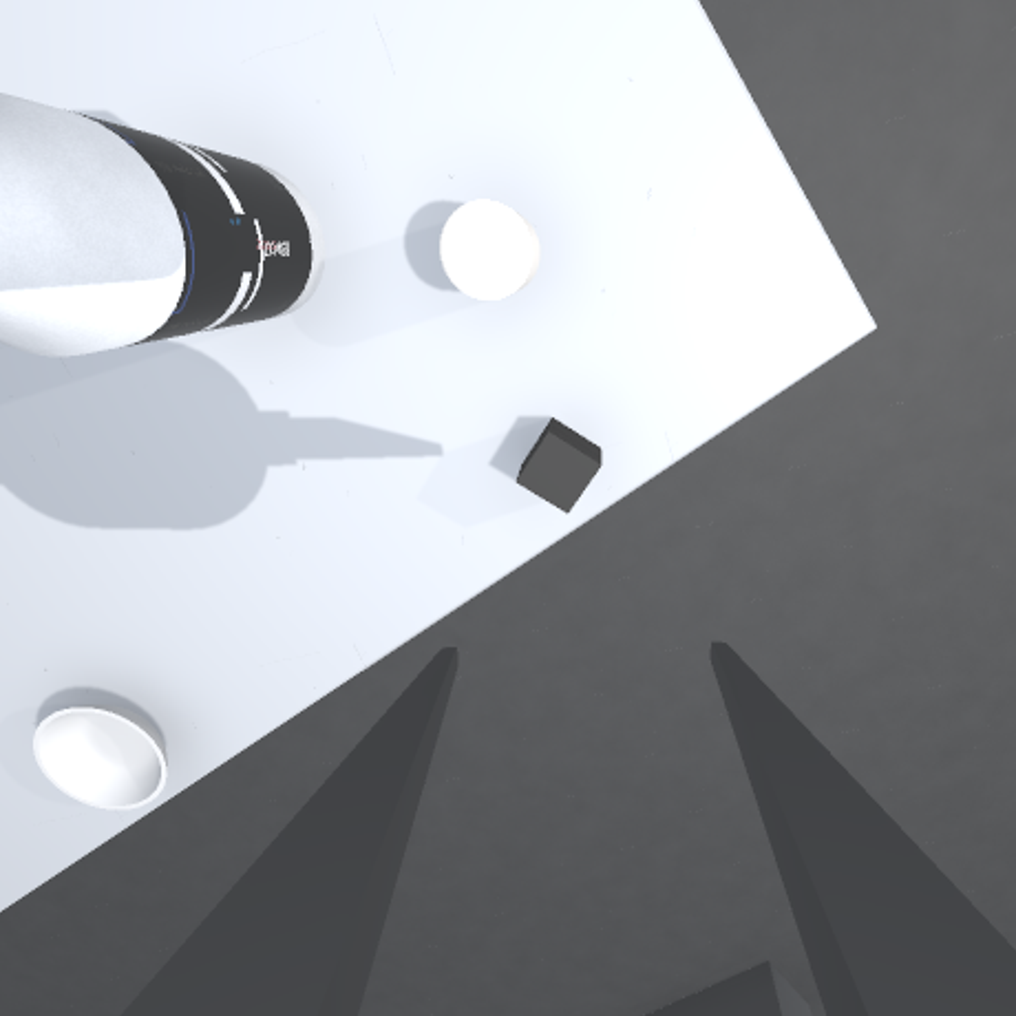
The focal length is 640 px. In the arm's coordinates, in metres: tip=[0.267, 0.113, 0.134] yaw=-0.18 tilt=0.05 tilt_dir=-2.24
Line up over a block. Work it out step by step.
Block: pixel (559, 464)
Spot straight below the gripper: (588, 467)
Offset right in the image ~ -0.014 m
Offset up in the image ~ 0.002 m
Image right, in the arm's axes = (cos(yaw), sin(yaw)) = (cos(-0.18), sin(-0.18)) = (0.984, -0.179)
Image up, in the arm's axes = (-sin(yaw), cos(yaw)) = (0.179, 0.984)
Move = offset right * image right + offset up * image up = -0.014 * (0.984, -0.179) + 0.002 * (0.179, 0.984) = (-0.013, 0.004) m
Target = tip + move = (0.267, 0.113) + (-0.013, 0.004) = (0.254, 0.117) m
Length of the move = sqrt((-0.013)**2 + 0.004**2) = 0.014 m
Lined up before moving (within 0.02 m)? 0.014 < 0.02, so yes
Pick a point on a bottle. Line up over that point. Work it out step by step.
Bottle: pixel (82, 228)
Spot straight below the gripper: (588, 467)
Offset right in the image ~ -0.124 m
Offset up in the image ~ 0.099 m
Image right, in the arm's axes = (cos(yaw), sin(yaw)) = (cos(-0.18), sin(-0.18)) = (0.984, -0.179)
Image up, in the arm's axes = (-sin(yaw), cos(yaw)) = (0.179, 0.984)
Move = offset right * image right + offset up * image up = -0.124 * (0.984, -0.179) + 0.099 * (0.179, 0.984) = (-0.104, 0.120) m
Target = tip + move = (0.267, 0.113) + (-0.104, 0.120) = (0.163, 0.233) m
Length of the move = sqrt((-0.104)**2 + 0.120**2) = 0.159 m
Lined up before moving (within 0.02 m)? 0.159 >= 0.02, so no
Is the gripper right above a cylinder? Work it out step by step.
Cylinder: pixel (489, 250)
Spot straight below the gripper: (588, 467)
Offset right in the image ~ -0.037 m
Offset up in the image ~ 0.094 m
Image right, in the arm's axes = (cos(yaw), sin(yaw)) = (cos(-0.18), sin(-0.18)) = (0.984, -0.179)
Image up, in the arm's axes = (-sin(yaw), cos(yaw)) = (0.179, 0.984)
Move = offset right * image right + offset up * image up = -0.037 * (0.984, -0.179) + 0.094 * (0.179, 0.984) = (-0.020, 0.099) m
Target = tip + move = (0.267, 0.113) + (-0.020, 0.099) = (0.247, 0.212) m
Length of the move = sqrt((-0.020)**2 + 0.099**2) = 0.101 m
Lined up (within 0.02 m)? 0.101 >= 0.02, so no
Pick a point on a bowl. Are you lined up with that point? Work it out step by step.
Bowl: pixel (102, 756)
Spot straight below the gripper: (588, 467)
Offset right in the image ~ -0.301 m
Offset up in the image ~ -0.188 m
Image right, in the arm's axes = (cos(yaw), sin(yaw)) = (cos(-0.18), sin(-0.18)) = (0.984, -0.179)
Image up, in the arm's axes = (-sin(yaw), cos(yaw)) = (0.179, 0.984)
Move = offset right * image right + offset up * image up = -0.301 * (0.984, -0.179) + (-0.188) * (0.179, 0.984) = (-0.330, -0.131) m
Target = tip + move = (0.267, 0.113) + (-0.330, -0.131) = (-0.063, -0.018) m
Length of the move = sqrt((-0.330)**2 + (-0.131)**2) = 0.355 m
Lined up (within 0.02 m)? 0.355 >= 0.02, so no
